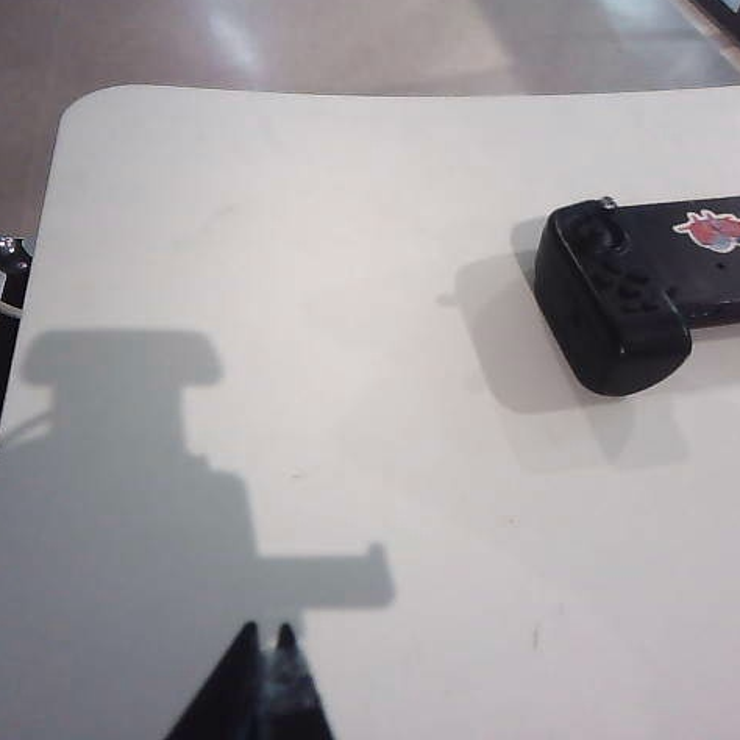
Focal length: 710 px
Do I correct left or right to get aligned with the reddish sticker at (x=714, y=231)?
right
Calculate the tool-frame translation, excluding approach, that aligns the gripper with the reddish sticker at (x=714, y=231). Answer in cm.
right: 21.2 cm and down: 4.3 cm
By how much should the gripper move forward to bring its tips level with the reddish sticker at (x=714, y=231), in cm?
30.9 cm
